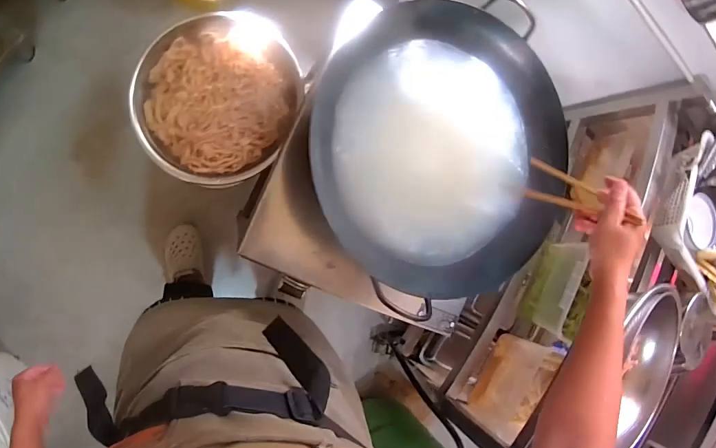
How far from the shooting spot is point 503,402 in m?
0.937

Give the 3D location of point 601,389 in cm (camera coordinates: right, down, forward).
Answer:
(26.8, 18.8, 38.6)

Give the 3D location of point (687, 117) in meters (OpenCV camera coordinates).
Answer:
(0.822, -0.228, 0.787)

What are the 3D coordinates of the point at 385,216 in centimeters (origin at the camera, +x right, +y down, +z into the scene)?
(4.1, -1.1, 62.9)

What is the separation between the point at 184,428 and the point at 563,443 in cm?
36.5

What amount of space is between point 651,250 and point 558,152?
40.8 cm

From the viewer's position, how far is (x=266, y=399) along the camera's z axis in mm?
339

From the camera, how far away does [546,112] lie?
620 millimetres

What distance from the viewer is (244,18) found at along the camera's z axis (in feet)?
2.616

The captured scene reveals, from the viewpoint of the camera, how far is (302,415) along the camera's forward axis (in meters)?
0.335

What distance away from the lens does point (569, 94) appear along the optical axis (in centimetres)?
103.4

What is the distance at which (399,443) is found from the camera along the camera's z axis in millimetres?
1083

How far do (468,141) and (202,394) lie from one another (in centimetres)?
53.1

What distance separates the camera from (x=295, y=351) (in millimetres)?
401

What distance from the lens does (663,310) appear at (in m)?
0.690
